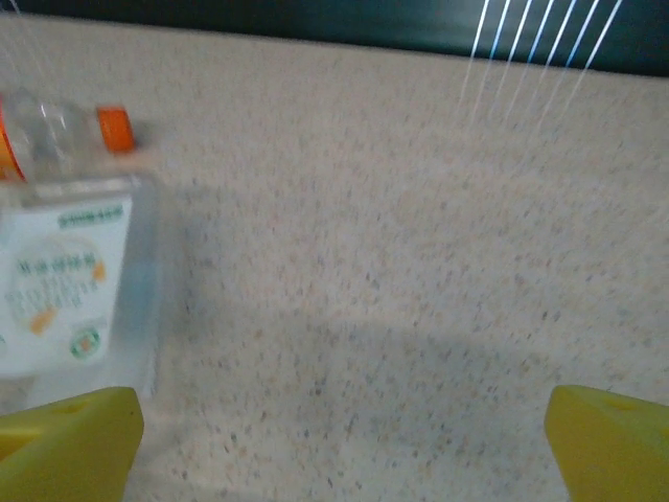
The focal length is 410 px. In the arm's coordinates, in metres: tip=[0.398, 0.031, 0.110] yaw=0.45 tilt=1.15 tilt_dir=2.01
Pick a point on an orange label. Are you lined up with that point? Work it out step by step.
Orange label: at (10, 173)
Going straight down, the gripper lands at: (335, 490)
Offset right in the picture ≈ -0.212 m
Offset up in the picture ≈ 0.176 m
Picture right, in the arm's axes = (cos(yaw), sin(yaw)) = (cos(0.45), sin(0.45)) = (0.900, 0.435)
Picture up, in the arm's axes = (-sin(yaw), cos(yaw)) = (-0.435, 0.900)
Move = offset right × picture right + offset up × picture up = -0.212 × (0.900, 0.435) + 0.176 × (-0.435, 0.900) = (-0.267, 0.066) m
Goal = tip + move = (0.398, 0.031) + (-0.267, 0.066) = (0.131, 0.097) m
Length of the move = √((-0.267)² + 0.066²) = 0.275 m
Lined up (within 0.02 m)? 0.275 ≥ 0.02, so no
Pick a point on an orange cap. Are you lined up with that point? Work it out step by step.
Orange cap: at (115, 122)
Going straight down, the gripper lands at: (335, 490)
Offset right in the picture ≈ -0.155 m
Offset up in the picture ≈ 0.219 m
Picture right, in the arm's axes = (cos(yaw), sin(yaw)) = (cos(0.45), sin(0.45)) = (0.900, 0.435)
Picture up, in the arm's axes = (-sin(yaw), cos(yaw)) = (-0.435, 0.900)
Move = offset right × picture right + offset up × picture up = -0.155 × (0.900, 0.435) + 0.219 × (-0.435, 0.900) = (-0.235, 0.130) m
Goal = tip + move = (0.398, 0.031) + (-0.235, 0.130) = (0.163, 0.161) m
Length of the move = √((-0.235)² + 0.130²) = 0.269 m
Lined up (within 0.02 m)? 0.269 ≥ 0.02, so no
